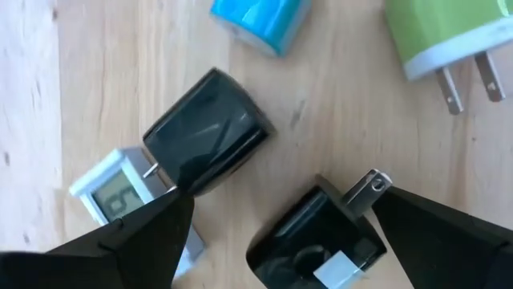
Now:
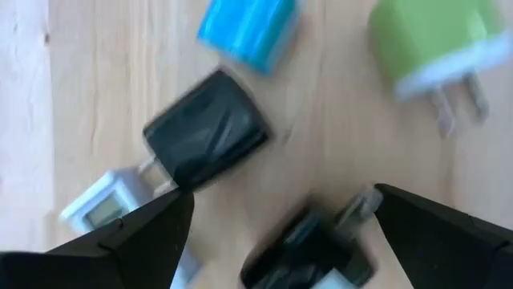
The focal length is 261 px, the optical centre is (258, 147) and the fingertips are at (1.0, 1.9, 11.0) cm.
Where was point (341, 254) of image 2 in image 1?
[348, 234]
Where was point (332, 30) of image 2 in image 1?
[346, 10]
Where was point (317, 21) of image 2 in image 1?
[331, 0]
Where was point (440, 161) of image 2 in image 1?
[450, 142]
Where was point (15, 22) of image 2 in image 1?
out of view
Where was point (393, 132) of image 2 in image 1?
[402, 112]
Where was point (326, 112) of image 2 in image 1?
[337, 93]
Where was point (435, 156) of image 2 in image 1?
[445, 137]
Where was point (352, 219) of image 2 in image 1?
[361, 197]
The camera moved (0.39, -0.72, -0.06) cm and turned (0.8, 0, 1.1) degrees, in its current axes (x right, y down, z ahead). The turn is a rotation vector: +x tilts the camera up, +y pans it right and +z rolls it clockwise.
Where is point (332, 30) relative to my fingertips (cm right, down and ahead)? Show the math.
Match in image 1: (346, 10)
Lens distortion: small
Without the rotation = (346, 10) rotated by (-0.8, 0, -1.1) degrees = (343, 13)
Disparity in y = 13 − 30 = -17 px
Pixels from centre = 13 − 147 = -134 px
Depth = (focal length × move down − pixels from centre × move ahead) / disparity = (261 × (-0.72) − (-134) × (-0.06)) / (-17) = (-187.92 − 8.04) / (-17) = -195.96 / (-17) = 11.5 cm
Right of the camera = (x − centre x) × depth / focal length = (332 − 258) × 11.5 / 261 = 3.3 cm
Down from the camera = (y − centre y) × depth / focal length = (30 − 147) × 11.5 / 261 = -5.2 cm
From the fingertips = (right, down, depth) − fingertips = (3.3, -5.2, 11.5) − (1.0, 1.9, 11.0) = (2.3, -7.1, 0.5) cm
Would closing now pinch that exact spot? no
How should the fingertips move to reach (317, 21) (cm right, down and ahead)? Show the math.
Match in image 1: (331, 0)
Lens distortion: small
Without the rotation = (331, 0) rotated by (-0.8, 0, -1.1) degrees = (328, 3)
Disparity in y = 3 − 21 = -18 px
Pixels from centre = 3 − 147 = -144 px
Depth = (focal length × move down − pixels from centre × move ahead) / disparity = (261 × (-0.72) − (-144) × (-0.06)) / (-18) = (-187.92 − 8.64) / (-18) = -196.56 / (-18) = 10.9 cm
Right of the camera = (x − centre x) × depth / focal length = (317 − 258) × 10.9 / 261 = 2.5 cm
Down from the camera = (y − centre y) × depth / focal length = (21 − 147) × 10.9 / 261 = -5.3 cm
From the fingertips = (right, down, depth) − fingertips = (2.5, -5.3, 10.9) − (1.0, 1.9, 11.0) = (1.5, -7.2, -0.1) cm
Would closing now pinch that exact spot? no
